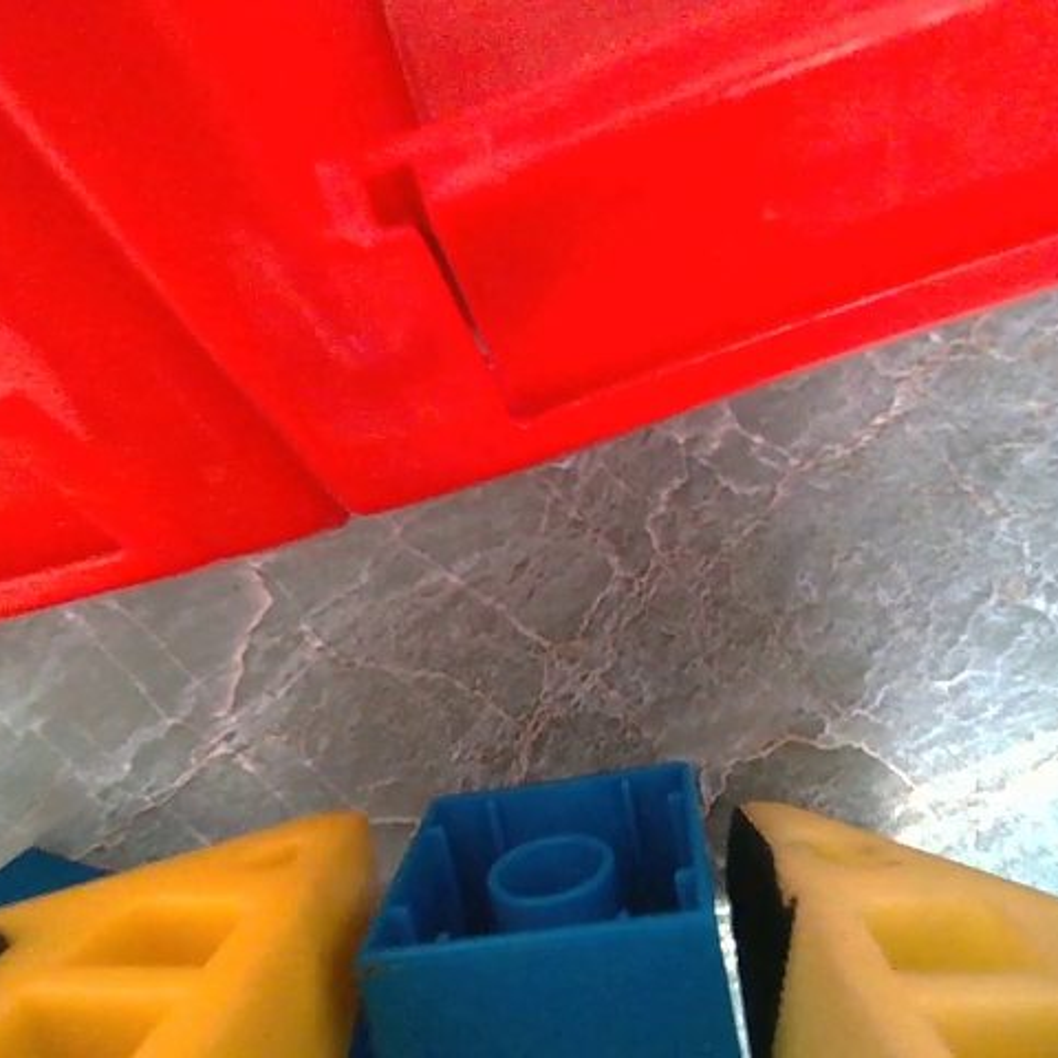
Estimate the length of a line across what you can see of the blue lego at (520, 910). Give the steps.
True span ≈ 3.1 cm
Edge pixels: (380, 910), (717, 910)
Span in the image = 717 - 380 = 337 px
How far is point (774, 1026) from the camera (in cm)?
7.1
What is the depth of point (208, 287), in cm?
4.8
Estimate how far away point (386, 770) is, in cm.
10.6
